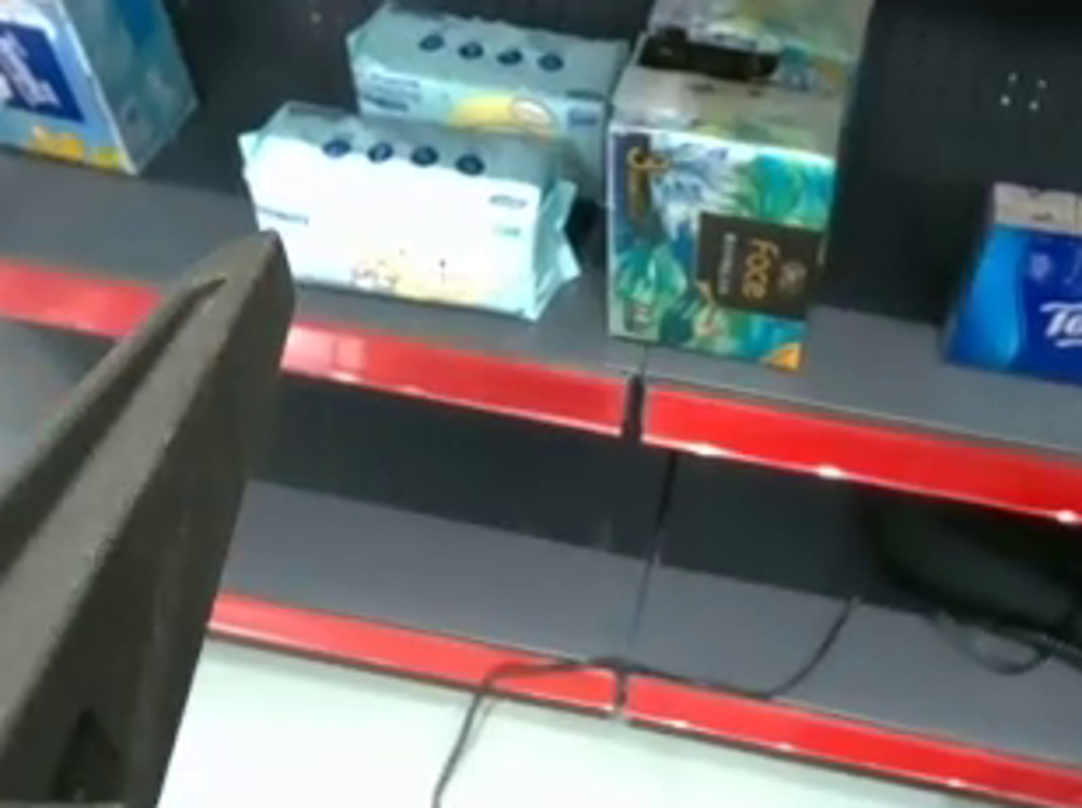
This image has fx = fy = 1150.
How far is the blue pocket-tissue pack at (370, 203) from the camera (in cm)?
72.1
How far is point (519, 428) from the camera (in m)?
1.112
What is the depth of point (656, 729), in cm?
102.7
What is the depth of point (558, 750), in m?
1.020
